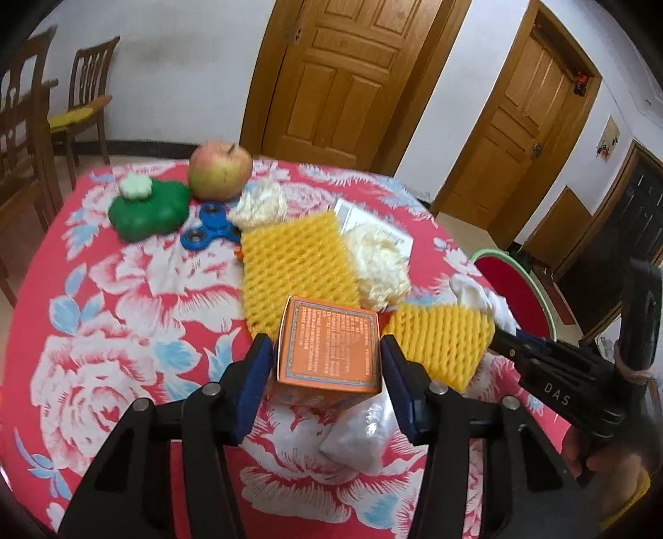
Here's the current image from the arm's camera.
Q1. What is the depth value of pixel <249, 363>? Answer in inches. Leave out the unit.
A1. 3.6

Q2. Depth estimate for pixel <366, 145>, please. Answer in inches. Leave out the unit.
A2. 61.4

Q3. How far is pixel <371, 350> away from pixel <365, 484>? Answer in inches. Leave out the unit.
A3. 3.8

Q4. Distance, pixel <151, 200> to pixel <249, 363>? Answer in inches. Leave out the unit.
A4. 8.2

